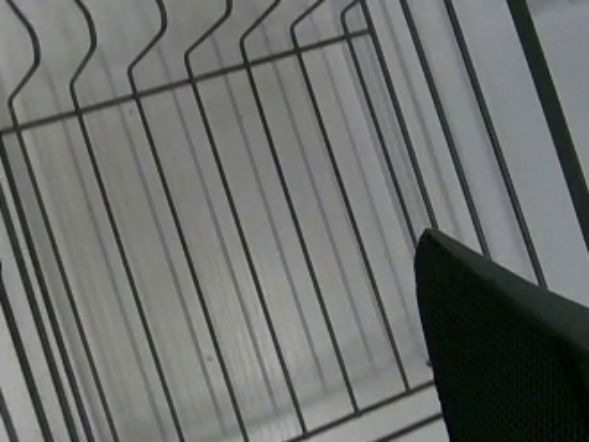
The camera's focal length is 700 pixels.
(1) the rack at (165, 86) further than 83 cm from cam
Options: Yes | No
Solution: No
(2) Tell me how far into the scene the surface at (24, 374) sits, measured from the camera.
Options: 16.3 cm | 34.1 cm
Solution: 34.1 cm
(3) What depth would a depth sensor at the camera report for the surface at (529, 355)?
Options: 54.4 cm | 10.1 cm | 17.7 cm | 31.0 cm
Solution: 10.1 cm
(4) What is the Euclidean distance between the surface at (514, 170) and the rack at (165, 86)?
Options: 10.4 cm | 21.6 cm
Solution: 21.6 cm
